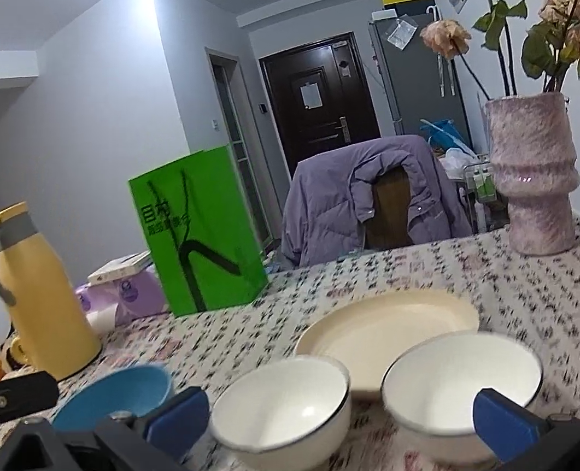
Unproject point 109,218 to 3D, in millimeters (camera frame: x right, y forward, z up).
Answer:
(-1561, 3273, 189)

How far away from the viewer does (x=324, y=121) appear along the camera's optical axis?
492.7 cm

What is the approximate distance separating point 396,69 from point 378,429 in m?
3.070

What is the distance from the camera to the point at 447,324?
0.434 m

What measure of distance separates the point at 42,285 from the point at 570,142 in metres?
0.873

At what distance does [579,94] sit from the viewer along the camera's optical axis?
35.35 inches

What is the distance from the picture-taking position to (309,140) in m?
5.025

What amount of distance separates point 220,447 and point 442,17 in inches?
125.81

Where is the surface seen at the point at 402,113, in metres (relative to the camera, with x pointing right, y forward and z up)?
(0.842, 2.989, 0.970)

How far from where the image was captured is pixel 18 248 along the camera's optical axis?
59.9 centimetres

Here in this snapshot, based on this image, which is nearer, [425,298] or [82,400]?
[82,400]

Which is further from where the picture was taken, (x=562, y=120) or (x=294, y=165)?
(x=294, y=165)

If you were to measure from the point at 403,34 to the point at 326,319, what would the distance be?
9.740ft

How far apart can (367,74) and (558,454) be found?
506.1cm

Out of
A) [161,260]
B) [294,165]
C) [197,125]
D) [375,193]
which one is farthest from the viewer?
[294,165]

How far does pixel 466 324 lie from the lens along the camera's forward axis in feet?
1.325

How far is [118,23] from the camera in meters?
2.808

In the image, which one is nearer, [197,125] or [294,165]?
[197,125]

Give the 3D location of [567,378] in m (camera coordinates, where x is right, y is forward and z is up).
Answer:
(0.241, 0.278, -0.119)

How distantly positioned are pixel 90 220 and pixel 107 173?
1.544 feet

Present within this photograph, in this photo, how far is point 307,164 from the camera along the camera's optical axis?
1.372 meters

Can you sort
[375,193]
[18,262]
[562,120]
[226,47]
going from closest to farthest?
[562,120], [18,262], [375,193], [226,47]

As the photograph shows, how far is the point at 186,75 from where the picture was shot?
3.131m
